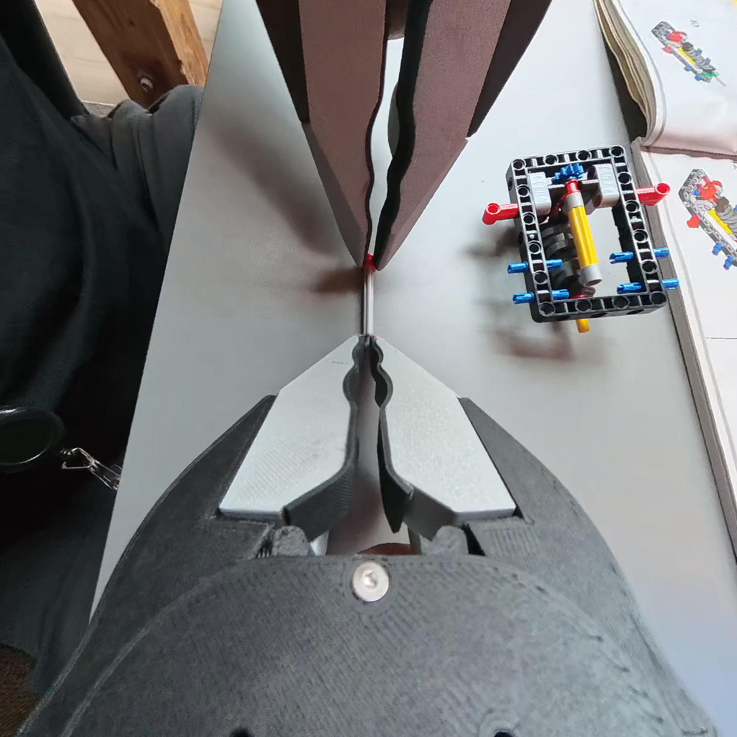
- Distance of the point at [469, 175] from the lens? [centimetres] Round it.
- Approximately 19 centimetres.
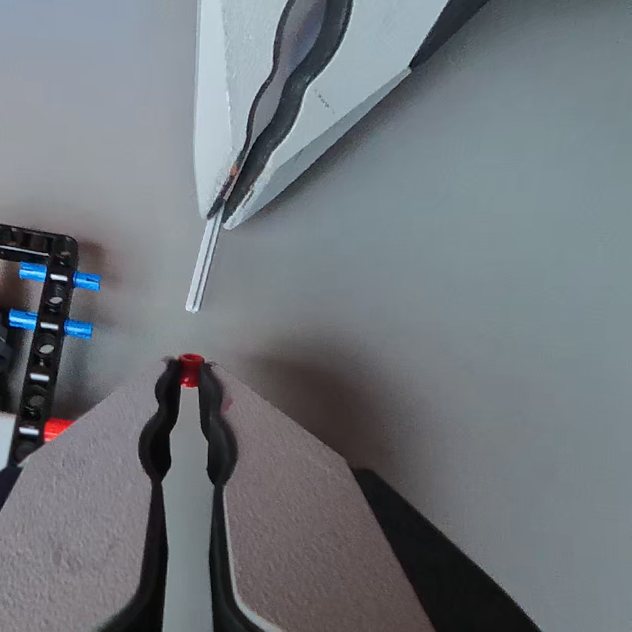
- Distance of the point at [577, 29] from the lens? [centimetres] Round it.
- Approximately 26 centimetres.
